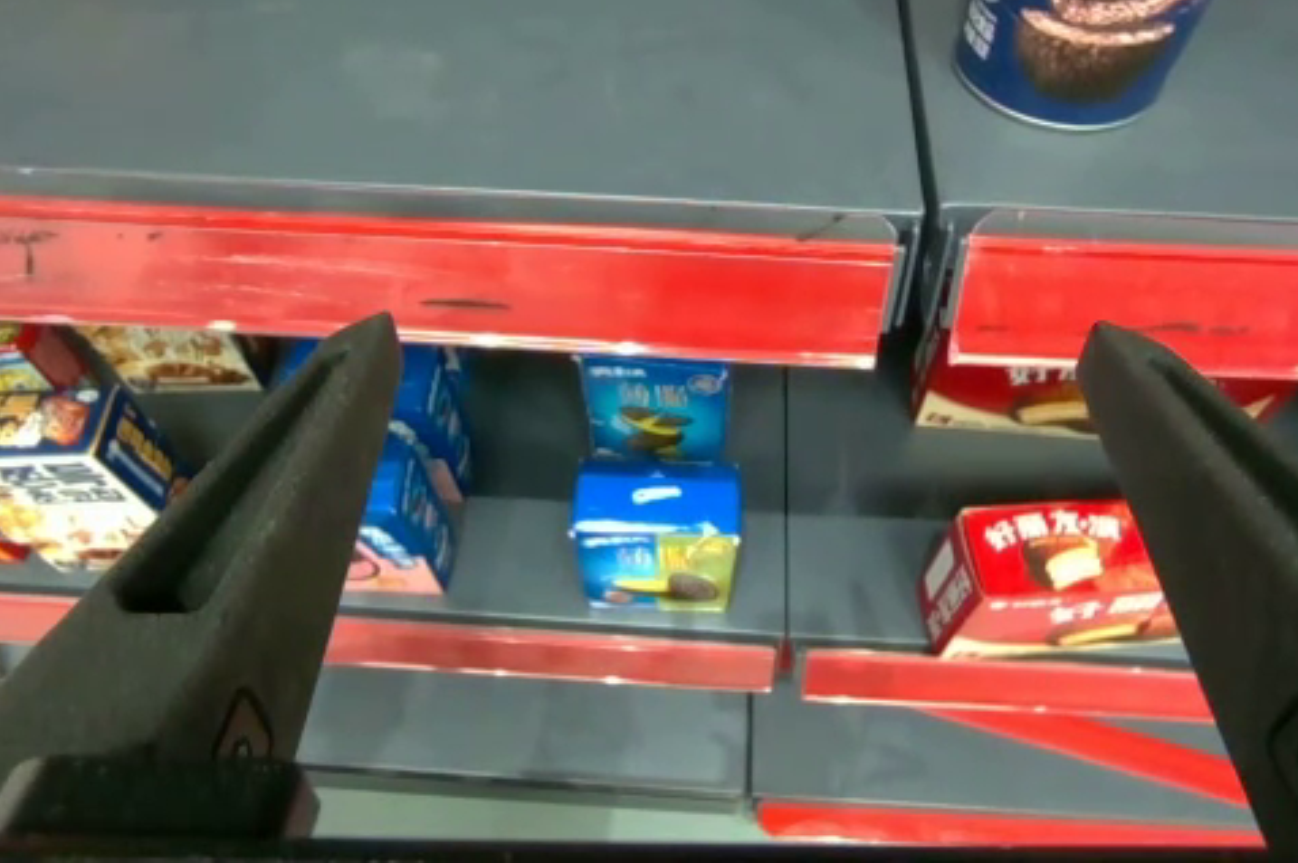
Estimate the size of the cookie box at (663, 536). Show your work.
Physical size ≈ 9.7 cm
Endpoints: (571, 534), (739, 538)
Size in pixels = √((739 − 571)² + (538 − 534)²) = 168 px
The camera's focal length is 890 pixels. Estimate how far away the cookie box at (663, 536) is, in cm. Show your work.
Distance = focal length × physical size / size in pixels = 890 × 9.7 / 168 = 51.4 cm
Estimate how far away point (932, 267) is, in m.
0.289
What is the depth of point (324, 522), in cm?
9.6
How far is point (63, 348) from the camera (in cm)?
60.8
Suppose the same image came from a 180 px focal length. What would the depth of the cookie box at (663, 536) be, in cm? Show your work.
Distance = focal length × physical size / size in pixels = 180 × 9.7 / 168 = 10.4 cm
